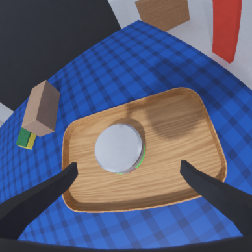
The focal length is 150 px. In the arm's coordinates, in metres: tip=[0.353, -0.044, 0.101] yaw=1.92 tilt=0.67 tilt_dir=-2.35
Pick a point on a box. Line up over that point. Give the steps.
Box: at (41, 110)
Going straight down, the gripper lands at: (154, 179)
Gap right in the picture ≈ -0.253 m
Gap up in the picture ≈ 0.157 m
Picture right, in the arm's axes = (cos(yaw), sin(yaw)) = (cos(1.92), sin(1.92)) = (-0.342, 0.940)
Picture up, in the arm's axes = (-sin(yaw), cos(yaw)) = (-0.940, -0.342)
Move = gap right × picture right + gap up × picture up = -0.253 × (-0.342, 0.940) + 0.157 × (-0.940, -0.342) = (-0.061, -0.292) m
Goal = tip + move = (0.353, -0.044) + (-0.061, -0.292) = (0.292, -0.336) m
Distance to move = √((-0.061)² + (-0.292)²) = 0.298 m
Lined up already (within 0.02 m)? 0.298 ≥ 0.02, so no
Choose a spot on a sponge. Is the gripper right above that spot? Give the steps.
Sponge: at (26, 139)
Going straight down, the gripper lands at: (154, 179)
Gap right in the picture ≈ -0.342 m
Gap up in the picture ≈ 0.098 m
Picture right, in the arm's axes = (cos(yaw), sin(yaw)) = (cos(1.92), sin(1.92)) = (-0.342, 0.940)
Picture up, in the arm's axes = (-sin(yaw), cos(yaw)) = (-0.940, -0.342)
Move = gap right × picture right + gap up × picture up = -0.342 × (-0.342, 0.940) + 0.098 × (-0.940, -0.342) = (0.025, -0.355) m
Goal = tip + move = (0.353, -0.044) + (0.025, -0.355) = (0.378, -0.399) m
Distance to move = √(0.025² + (-0.355)²) = 0.356 m
Lined up (within 0.02 m)? 0.356 ≥ 0.02, so no
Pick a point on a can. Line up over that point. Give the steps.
Can: at (119, 148)
Going straight down, the gripper lands at: (154, 179)
Gap right in the picture ≈ -0.047 m
Gap up in the picture ≈ 0.049 m
Picture right, in the arm's axes = (cos(yaw), sin(yaw)) = (cos(1.92), sin(1.92)) = (-0.342, 0.940)
Picture up, in the arm's axes = (-sin(yaw), cos(yaw)) = (-0.940, -0.342)
Move = gap right × picture right + gap up × picture up = -0.047 × (-0.342, 0.940) + 0.049 × (-0.940, -0.342) = (-0.030, -0.061) m
Goal = tip + move = (0.353, -0.044) + (-0.030, -0.061) = (0.323, -0.105) m
Distance to move = √((-0.030)² + (-0.061)²) = 0.068 m
Lined up already (within 0.02 m)? 0.068 ≥ 0.02, so no
